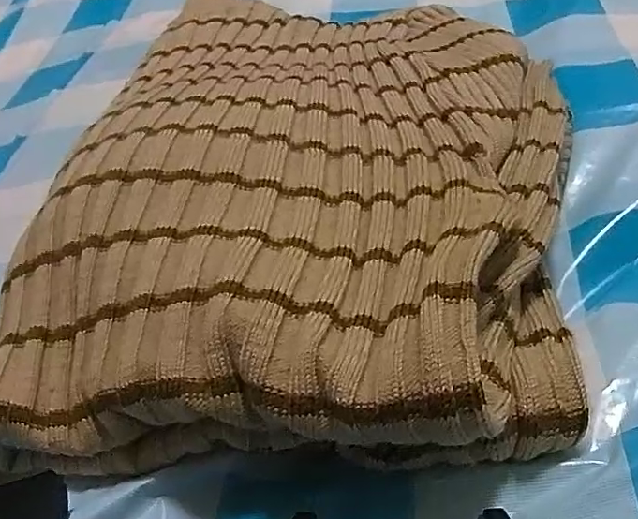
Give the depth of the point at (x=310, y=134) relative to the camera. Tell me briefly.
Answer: About 242 mm.
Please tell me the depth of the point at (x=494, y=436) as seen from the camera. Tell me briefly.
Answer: Roughly 151 mm.
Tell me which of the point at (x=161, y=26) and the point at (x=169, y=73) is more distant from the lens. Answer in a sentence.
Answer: It's the point at (x=161, y=26).
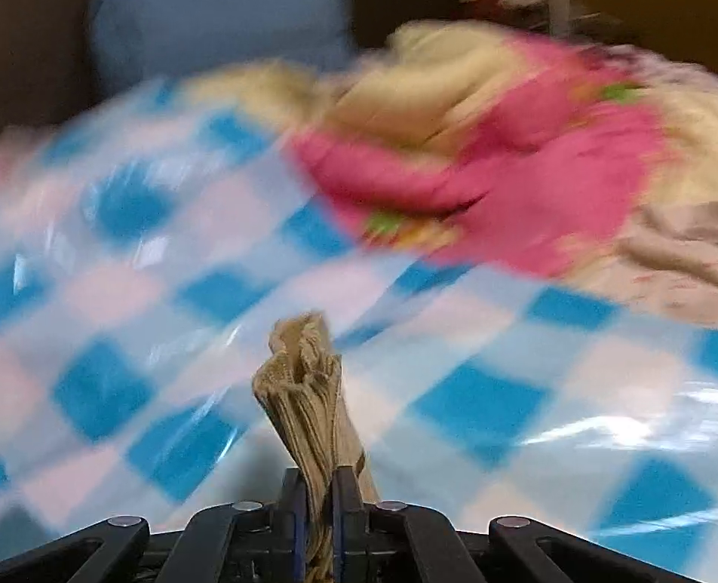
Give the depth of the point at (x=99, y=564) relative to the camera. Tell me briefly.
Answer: About 65 mm.
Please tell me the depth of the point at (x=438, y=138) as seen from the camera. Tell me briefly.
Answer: Roughly 551 mm.
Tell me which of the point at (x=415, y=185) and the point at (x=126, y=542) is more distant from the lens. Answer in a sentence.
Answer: It's the point at (x=415, y=185).
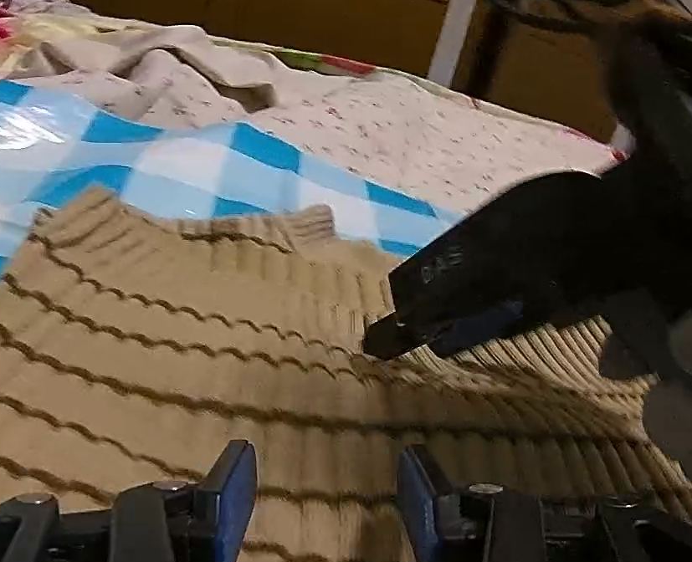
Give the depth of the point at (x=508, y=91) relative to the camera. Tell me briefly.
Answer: About 2726 mm.
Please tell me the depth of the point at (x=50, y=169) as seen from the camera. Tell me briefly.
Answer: Roughly 371 mm.
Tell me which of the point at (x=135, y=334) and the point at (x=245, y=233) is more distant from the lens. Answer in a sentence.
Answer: It's the point at (x=245, y=233).
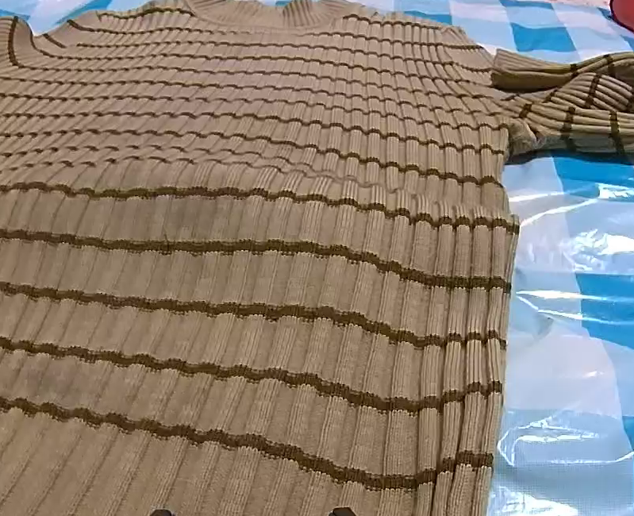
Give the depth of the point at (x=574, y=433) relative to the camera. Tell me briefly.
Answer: About 189 mm.
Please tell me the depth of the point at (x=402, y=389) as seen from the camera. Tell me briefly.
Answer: Roughly 204 mm.
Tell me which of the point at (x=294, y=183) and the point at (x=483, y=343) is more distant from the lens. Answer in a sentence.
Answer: It's the point at (x=294, y=183).
